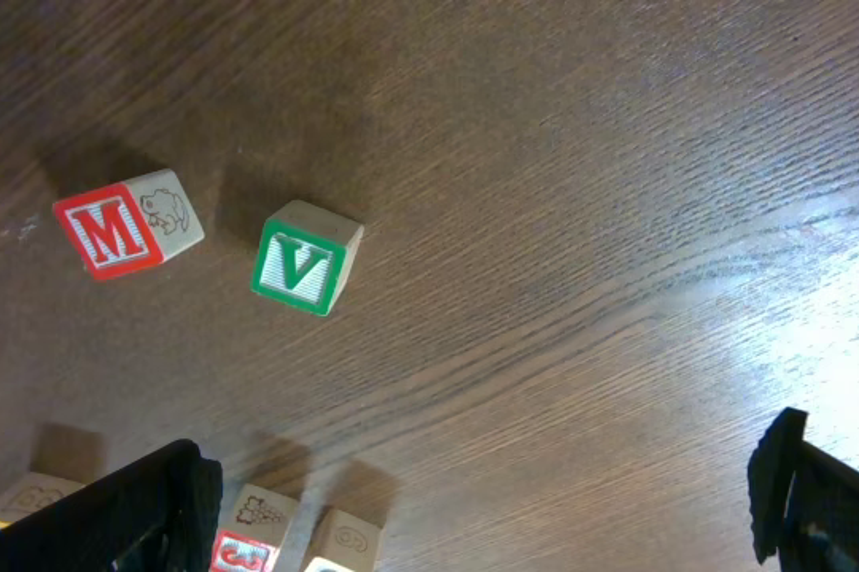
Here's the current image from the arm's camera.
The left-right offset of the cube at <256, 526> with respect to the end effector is 3.8 in to the left.
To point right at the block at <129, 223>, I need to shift 4.5 in to the left and 0.7 in up.
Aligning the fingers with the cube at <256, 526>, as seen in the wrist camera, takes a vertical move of 5.4 in down.
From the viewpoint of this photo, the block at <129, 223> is 7.0 in away.
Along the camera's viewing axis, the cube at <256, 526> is 9.7 in out.
